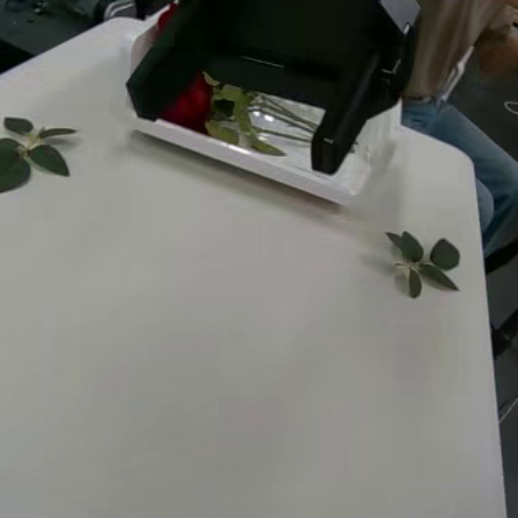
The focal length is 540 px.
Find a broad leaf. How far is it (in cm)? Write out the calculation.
Position in the image: (48, 158)
Endpoints: (30, 150), (67, 166)
Span in the image = sqrt((67 - 30)**2 + (166 - 150)**2) = 40 px
Physical span ~ 4.7 cm
Depth = focal length * physical span / span in the image = 540 * 4.7 / 40 = 63.5 cm
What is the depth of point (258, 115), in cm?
85.3
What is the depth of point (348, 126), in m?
0.218
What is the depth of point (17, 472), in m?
0.377
